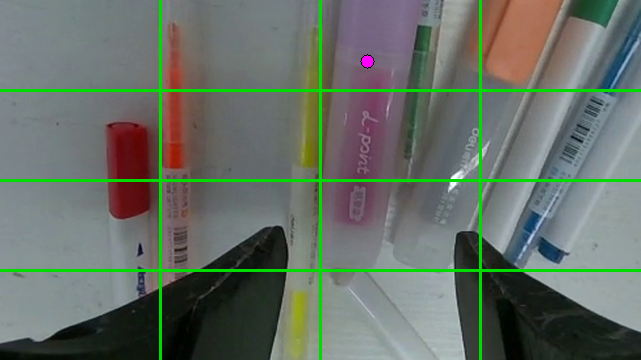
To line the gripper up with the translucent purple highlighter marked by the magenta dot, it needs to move 0.1 centimeters to the left.
